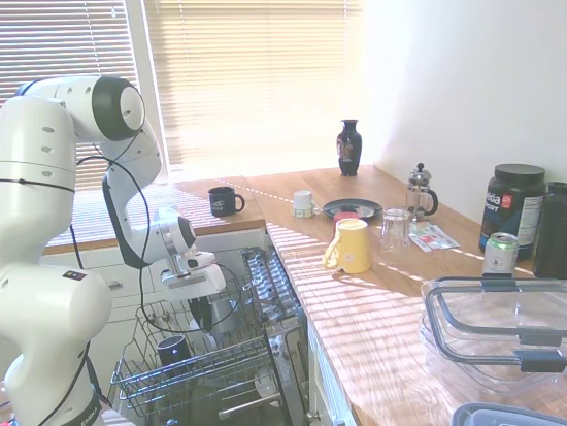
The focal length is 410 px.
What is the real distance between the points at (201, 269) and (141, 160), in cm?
34.5
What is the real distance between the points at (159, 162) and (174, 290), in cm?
41.3
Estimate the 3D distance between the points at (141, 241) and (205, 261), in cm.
17.3
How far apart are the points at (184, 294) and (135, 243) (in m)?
0.22
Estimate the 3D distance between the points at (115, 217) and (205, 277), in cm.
27.8
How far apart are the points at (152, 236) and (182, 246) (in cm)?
7.5
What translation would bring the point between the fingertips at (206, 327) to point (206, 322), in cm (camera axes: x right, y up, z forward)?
0.2, 1.7, -1.4
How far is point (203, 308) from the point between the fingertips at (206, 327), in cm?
5.8
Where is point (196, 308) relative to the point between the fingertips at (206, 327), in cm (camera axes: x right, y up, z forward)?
-2.6, 5.3, -1.0
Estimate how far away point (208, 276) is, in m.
1.03
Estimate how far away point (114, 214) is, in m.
0.87
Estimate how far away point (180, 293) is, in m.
1.10
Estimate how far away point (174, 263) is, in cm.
105.4
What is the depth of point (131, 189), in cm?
83.6
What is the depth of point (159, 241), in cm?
95.6
